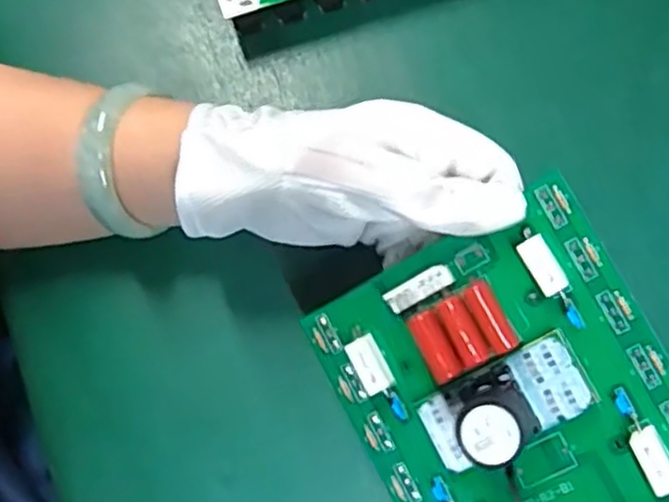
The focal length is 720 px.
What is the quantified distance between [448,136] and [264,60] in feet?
0.486

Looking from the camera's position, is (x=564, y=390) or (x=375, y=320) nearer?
(x=564, y=390)

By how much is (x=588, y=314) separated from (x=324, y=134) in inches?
4.84

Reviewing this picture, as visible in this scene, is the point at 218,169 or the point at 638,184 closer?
the point at 218,169

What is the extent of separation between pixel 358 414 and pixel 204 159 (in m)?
0.122

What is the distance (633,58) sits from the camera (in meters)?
0.382

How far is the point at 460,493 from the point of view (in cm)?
29.4

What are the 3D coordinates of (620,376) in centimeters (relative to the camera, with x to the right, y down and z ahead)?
(10.8, 4.7, 26.4)

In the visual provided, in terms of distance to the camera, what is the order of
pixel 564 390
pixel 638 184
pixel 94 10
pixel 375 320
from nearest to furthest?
pixel 564 390, pixel 375 320, pixel 638 184, pixel 94 10

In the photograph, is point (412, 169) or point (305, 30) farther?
point (305, 30)

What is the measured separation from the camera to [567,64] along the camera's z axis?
386mm

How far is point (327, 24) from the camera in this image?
39.8 cm

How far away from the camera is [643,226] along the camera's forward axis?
1.179 feet

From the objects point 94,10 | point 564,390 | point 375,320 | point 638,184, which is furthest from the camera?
point 94,10

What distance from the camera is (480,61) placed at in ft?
1.279

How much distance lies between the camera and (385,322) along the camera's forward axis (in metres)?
0.302

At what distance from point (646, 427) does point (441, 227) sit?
0.106 meters

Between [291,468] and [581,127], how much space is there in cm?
22.9

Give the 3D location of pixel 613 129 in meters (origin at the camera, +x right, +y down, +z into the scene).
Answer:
(0.152, -0.066, 0.376)

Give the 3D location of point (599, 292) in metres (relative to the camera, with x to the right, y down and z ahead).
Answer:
(0.100, 0.016, 0.265)

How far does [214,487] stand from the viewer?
1.146 ft

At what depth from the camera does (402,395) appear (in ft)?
0.979

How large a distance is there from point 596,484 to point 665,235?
148mm
